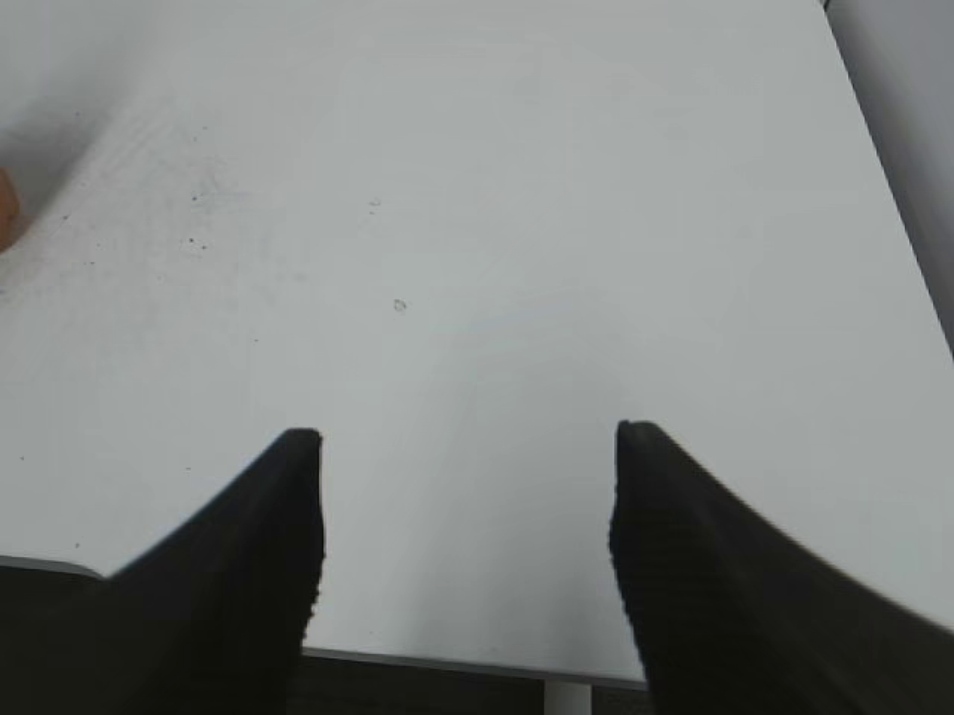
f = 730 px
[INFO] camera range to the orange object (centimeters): 41.9
